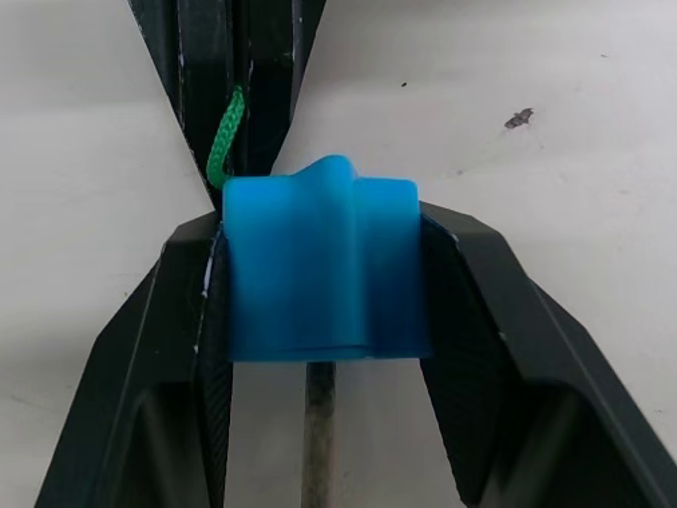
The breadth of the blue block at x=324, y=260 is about 2.9 cm.
